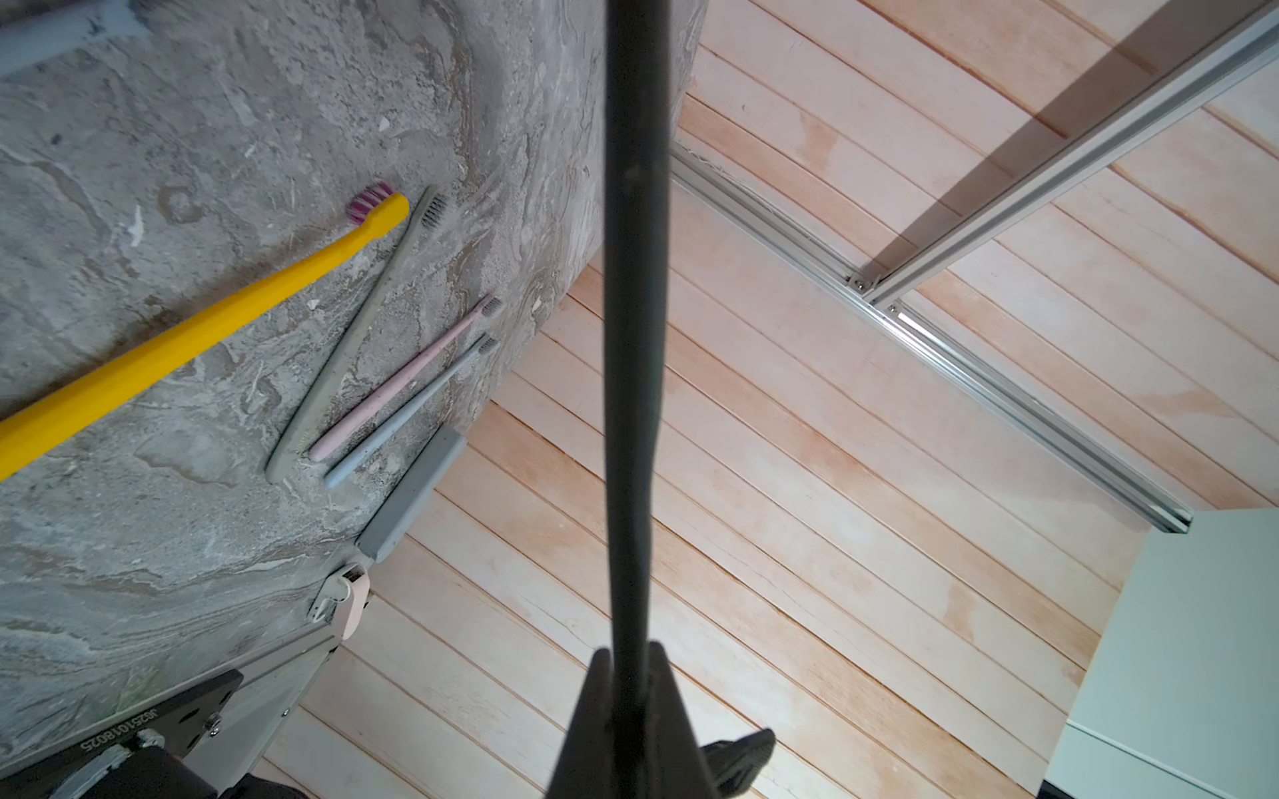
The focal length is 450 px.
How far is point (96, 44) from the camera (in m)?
0.11
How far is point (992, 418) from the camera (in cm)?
69.5
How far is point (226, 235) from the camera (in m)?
0.17
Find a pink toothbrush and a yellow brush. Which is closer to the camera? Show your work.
Pink toothbrush: at (490, 303), depth ~ 37.7 cm
Yellow brush: at (375, 212), depth ~ 20.6 cm
Compare the depths: 20.6 < 37.7
Closer to the camera: yellow brush
